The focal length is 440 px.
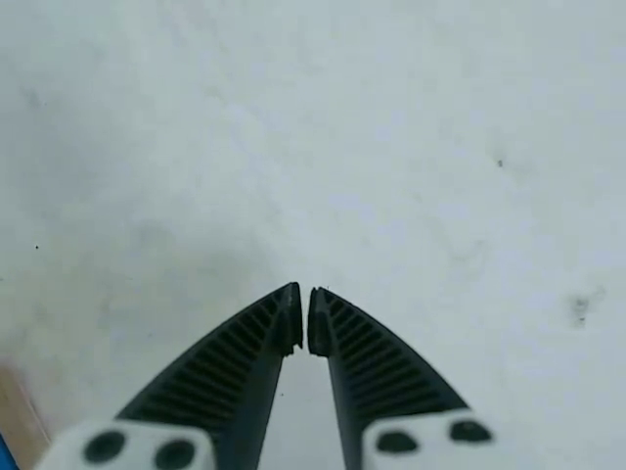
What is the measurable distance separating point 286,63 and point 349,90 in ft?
0.077

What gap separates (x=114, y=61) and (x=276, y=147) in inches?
2.47

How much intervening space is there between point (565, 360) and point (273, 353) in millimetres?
116

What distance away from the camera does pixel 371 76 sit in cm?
15.0

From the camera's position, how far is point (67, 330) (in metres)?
0.171

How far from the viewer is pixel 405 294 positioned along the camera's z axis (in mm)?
162

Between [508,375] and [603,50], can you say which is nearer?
[603,50]

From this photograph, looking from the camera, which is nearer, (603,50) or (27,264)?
(603,50)

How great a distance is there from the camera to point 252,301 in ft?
0.542

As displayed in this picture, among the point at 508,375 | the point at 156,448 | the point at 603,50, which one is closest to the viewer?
the point at 156,448

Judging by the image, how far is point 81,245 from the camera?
0.541 feet

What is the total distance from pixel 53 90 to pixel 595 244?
0.198 m

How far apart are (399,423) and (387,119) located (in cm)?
10.4

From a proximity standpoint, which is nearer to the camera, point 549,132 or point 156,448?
point 156,448

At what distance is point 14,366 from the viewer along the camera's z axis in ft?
0.572

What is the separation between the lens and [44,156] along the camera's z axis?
6.29 inches

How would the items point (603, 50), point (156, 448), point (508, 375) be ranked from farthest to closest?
point (508, 375) → point (603, 50) → point (156, 448)

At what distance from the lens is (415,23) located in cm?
14.6

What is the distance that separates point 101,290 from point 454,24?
15.7cm

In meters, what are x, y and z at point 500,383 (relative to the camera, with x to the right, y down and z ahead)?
(0.066, 0.055, 0.165)

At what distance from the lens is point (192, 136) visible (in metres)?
0.156

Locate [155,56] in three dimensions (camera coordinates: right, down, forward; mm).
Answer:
(-58, -61, 152)

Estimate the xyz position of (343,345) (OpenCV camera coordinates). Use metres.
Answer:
(0.005, 0.026, 0.104)
